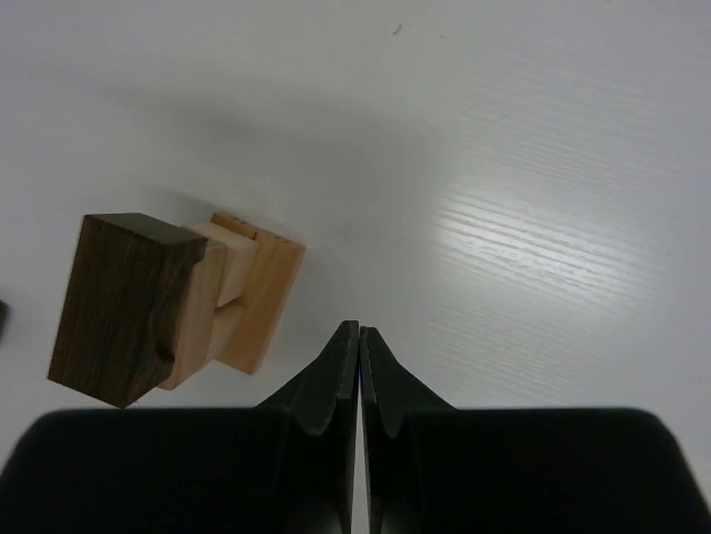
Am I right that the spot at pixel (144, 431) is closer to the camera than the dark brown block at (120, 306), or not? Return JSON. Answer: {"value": true}
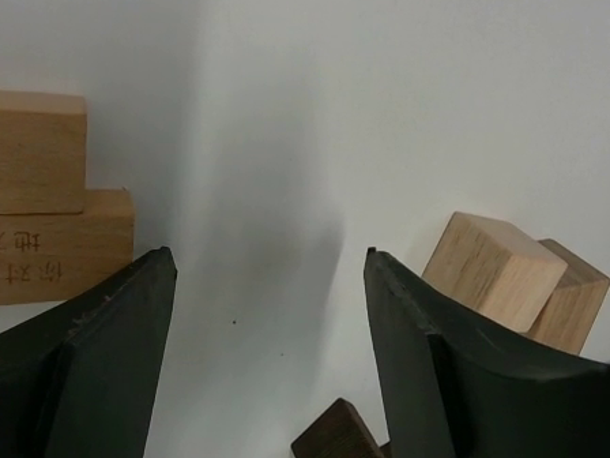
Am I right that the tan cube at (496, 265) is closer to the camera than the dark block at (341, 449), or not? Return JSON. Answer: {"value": true}
